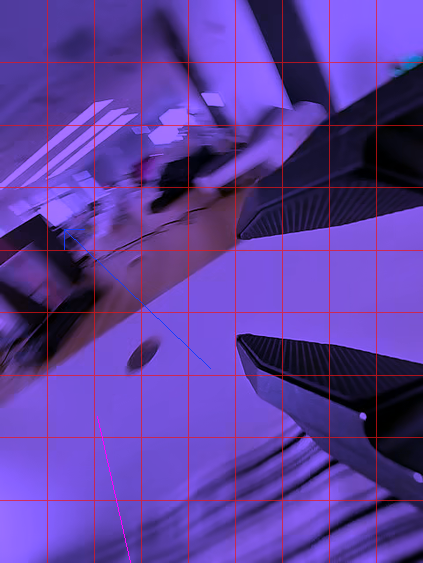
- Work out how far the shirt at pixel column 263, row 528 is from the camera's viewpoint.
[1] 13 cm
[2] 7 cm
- [1]
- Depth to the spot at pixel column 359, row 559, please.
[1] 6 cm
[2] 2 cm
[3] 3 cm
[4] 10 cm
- [4]
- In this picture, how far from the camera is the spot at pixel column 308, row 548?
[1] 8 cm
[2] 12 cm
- [2]
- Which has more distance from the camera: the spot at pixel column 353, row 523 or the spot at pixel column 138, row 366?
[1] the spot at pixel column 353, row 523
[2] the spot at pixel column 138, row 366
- [2]
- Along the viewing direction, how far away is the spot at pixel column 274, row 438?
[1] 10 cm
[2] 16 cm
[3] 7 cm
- [2]
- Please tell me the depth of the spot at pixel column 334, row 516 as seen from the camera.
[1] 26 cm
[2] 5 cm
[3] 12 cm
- [3]
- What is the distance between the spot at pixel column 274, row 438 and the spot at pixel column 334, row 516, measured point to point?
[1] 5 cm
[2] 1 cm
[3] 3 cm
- [1]
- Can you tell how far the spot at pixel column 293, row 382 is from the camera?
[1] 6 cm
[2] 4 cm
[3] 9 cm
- [1]
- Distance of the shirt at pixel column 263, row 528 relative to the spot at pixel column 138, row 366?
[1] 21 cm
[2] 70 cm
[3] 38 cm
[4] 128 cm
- [1]
